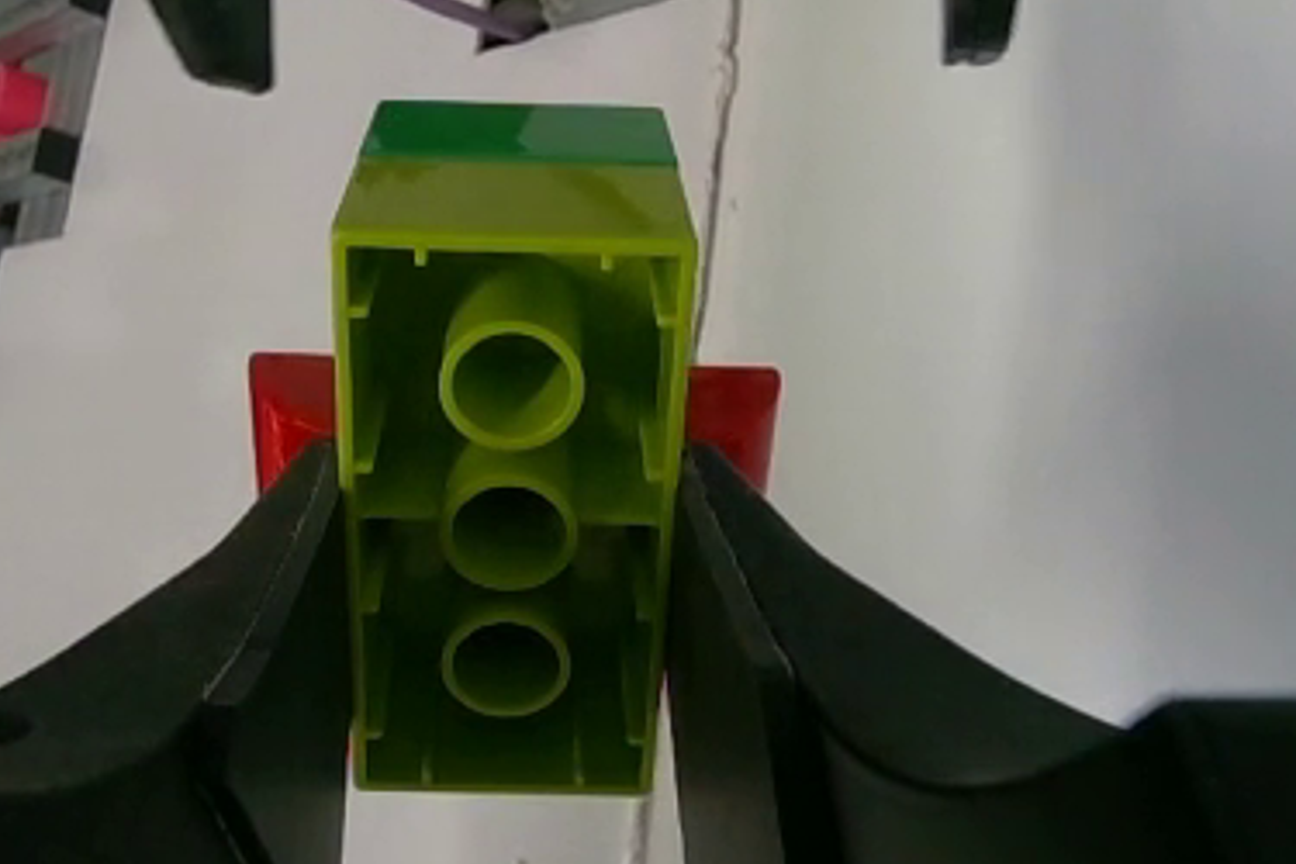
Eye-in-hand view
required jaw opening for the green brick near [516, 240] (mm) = 31
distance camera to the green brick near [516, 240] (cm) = 12
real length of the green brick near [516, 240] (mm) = 71
